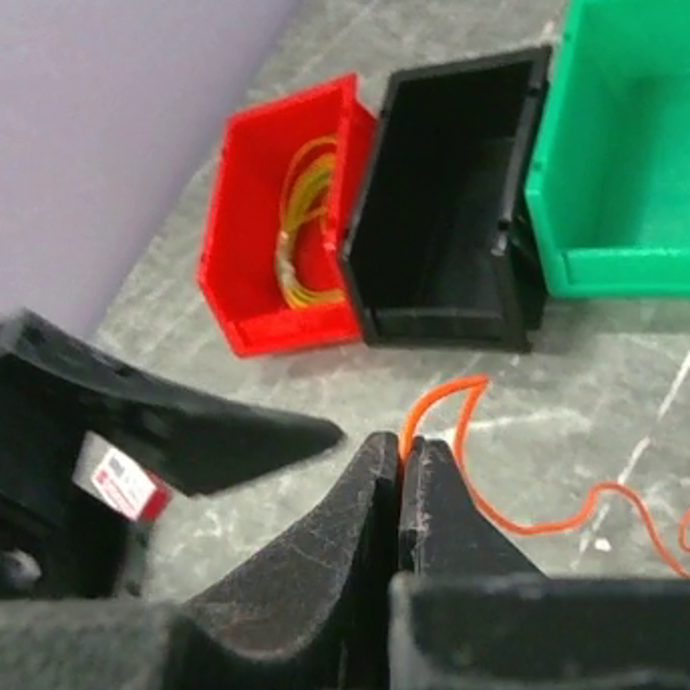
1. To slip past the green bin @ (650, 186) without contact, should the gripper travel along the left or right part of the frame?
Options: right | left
left
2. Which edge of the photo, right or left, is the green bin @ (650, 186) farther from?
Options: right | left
left
